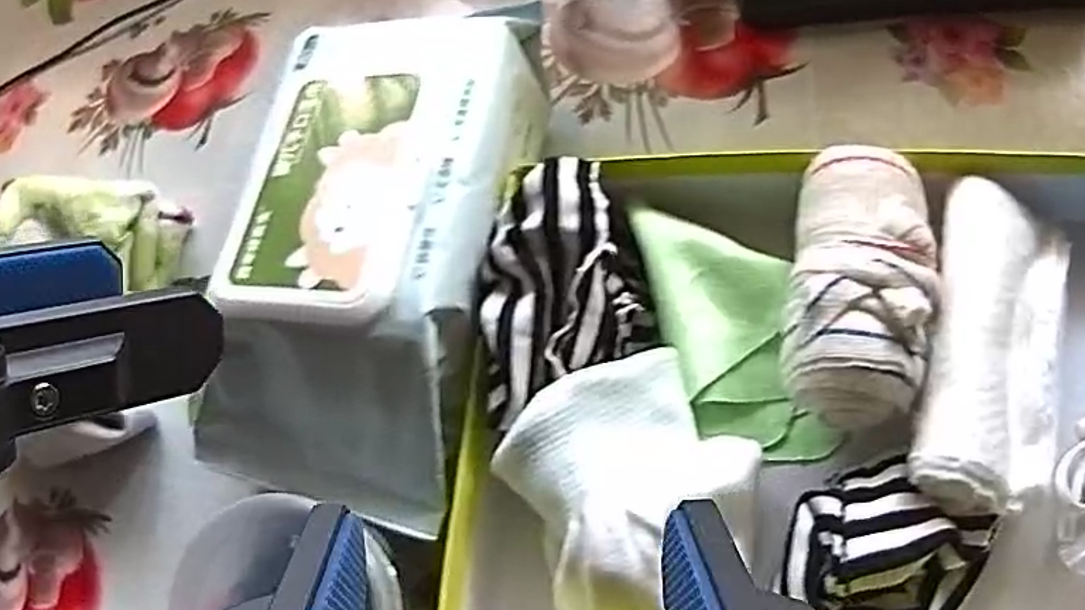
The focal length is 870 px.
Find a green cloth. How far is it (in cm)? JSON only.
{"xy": [705, 318], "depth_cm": 25.8}
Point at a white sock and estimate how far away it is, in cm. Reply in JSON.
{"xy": [620, 487], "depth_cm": 22.2}
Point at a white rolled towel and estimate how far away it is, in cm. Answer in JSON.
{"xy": [988, 331], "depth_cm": 21.5}
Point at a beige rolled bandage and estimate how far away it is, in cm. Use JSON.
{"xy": [862, 290], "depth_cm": 21.8}
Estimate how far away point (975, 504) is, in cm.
20.6
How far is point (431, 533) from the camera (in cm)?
24.8
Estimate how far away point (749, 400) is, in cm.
25.5
